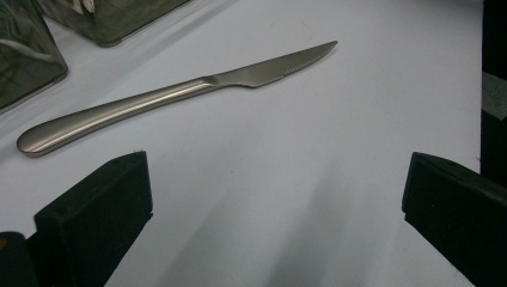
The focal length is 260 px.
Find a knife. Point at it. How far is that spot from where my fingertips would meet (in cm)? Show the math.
Where the fingertips would meet: at (277, 158), depth: about 11.2 cm
Knife: at (150, 102), depth: about 16.2 cm
Ahead = object depth - fingertip depth = 16.2 - 11.2 = 5.0 cm
Right of the fingertips: about -7.5 cm
Down from the fingertips: about -3.2 cm
Total distance = sqrt(ahead^2 + right^2 + down^2) = sqrt(5.0^2 + (-7.5)^2 + (-3.2)^2) = 9.6 cm
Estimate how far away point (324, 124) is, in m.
0.173
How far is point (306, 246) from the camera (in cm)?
12.4
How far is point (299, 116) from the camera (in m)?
0.175
